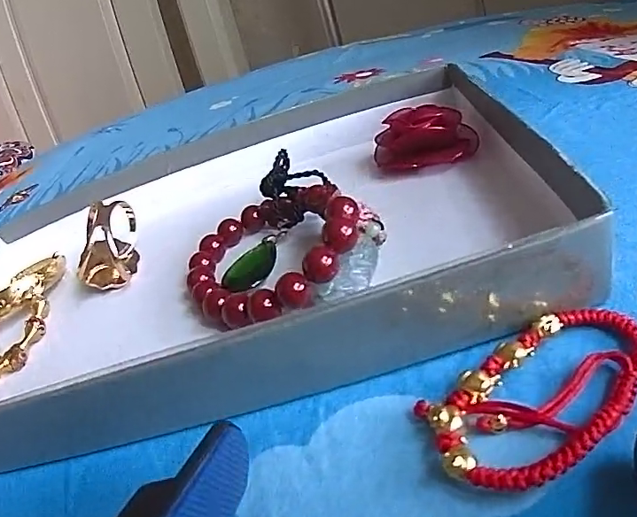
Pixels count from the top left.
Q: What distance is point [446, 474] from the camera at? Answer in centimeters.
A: 12 centimetres.
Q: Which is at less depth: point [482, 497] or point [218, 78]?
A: Point [482, 497].
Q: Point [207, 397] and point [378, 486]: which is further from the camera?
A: Point [207, 397].
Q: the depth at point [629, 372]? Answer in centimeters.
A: 12 centimetres.
